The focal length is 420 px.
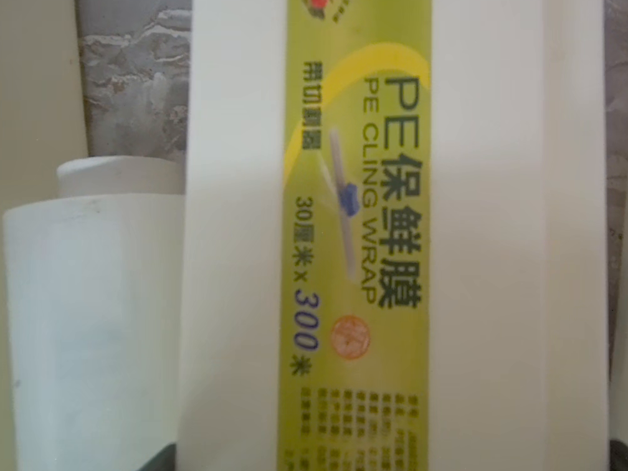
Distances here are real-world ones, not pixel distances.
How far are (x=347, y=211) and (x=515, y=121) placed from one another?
36 millimetres

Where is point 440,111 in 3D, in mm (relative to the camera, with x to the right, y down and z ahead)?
(25, -23, 78)

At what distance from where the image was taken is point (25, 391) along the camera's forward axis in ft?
0.475

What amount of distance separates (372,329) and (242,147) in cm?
4.4

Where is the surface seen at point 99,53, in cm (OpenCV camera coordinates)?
(-10.0, -8.3, 22.7)

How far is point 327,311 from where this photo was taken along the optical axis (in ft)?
0.277

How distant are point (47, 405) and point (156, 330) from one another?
35mm

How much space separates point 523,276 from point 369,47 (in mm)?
52

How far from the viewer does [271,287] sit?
8.8 centimetres

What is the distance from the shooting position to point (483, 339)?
0.074 metres

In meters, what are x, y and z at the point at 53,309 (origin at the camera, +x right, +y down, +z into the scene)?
(-0.074, 0.020, 0.141)

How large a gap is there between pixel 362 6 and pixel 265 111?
0.092 feet

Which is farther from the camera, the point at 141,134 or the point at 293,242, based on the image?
the point at 141,134

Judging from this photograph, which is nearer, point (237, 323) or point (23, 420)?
point (237, 323)

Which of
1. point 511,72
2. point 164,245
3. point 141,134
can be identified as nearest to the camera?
point 511,72

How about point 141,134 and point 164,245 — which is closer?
point 164,245

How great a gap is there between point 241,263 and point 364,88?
0.136ft

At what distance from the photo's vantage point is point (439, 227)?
0.254ft

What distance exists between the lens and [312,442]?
0.277ft

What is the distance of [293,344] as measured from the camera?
3.40 inches

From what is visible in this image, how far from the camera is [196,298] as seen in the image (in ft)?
0.308

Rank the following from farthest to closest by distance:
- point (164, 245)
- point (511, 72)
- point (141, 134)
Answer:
point (141, 134)
point (164, 245)
point (511, 72)

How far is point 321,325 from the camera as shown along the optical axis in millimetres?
85
